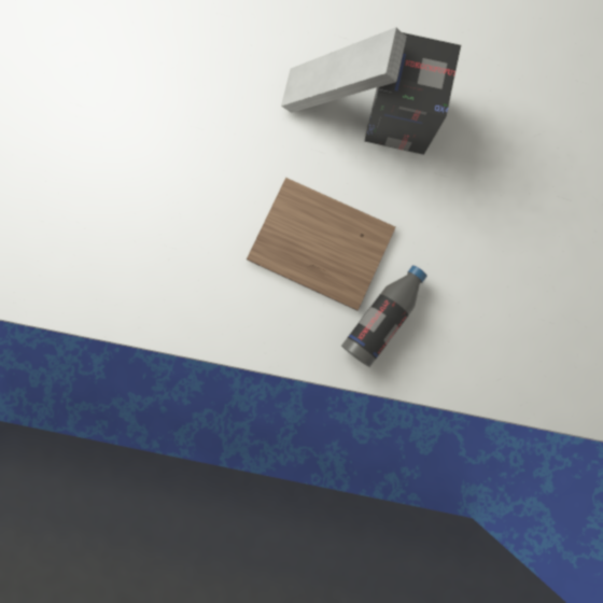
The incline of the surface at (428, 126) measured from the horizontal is 90°.
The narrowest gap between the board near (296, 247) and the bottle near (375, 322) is 15 mm.
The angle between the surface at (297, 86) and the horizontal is 48°.
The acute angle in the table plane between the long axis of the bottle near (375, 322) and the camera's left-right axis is 52°.
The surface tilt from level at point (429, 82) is 0°.
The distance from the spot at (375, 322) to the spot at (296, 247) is 180 mm.
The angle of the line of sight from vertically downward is 7°.
